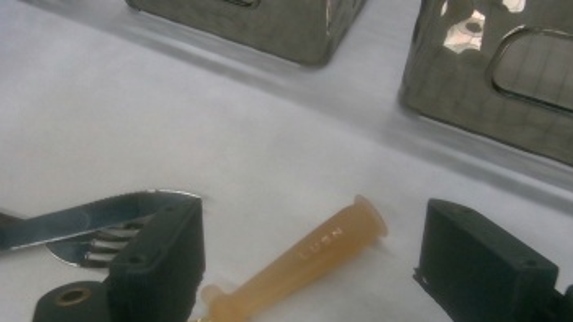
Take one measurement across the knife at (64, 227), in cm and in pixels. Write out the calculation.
Real size ≈ 1.4 cm
Endpoints: (60, 211), (67, 238)
Apparent size = √((67 - 60)² + (238 - 211)²) = 28 px
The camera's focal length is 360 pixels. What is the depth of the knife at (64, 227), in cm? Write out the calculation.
Depth = focal length × real size / apparent size = 360 × 1.4 / 28 = 18.0 cm
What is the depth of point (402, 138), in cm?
17.6
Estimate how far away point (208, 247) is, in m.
0.163
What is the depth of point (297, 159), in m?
0.177
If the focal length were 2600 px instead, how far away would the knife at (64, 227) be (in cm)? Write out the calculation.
Depth = focal length × real size / apparent size = 2600 × 1.4 / 28 = 130.0 cm
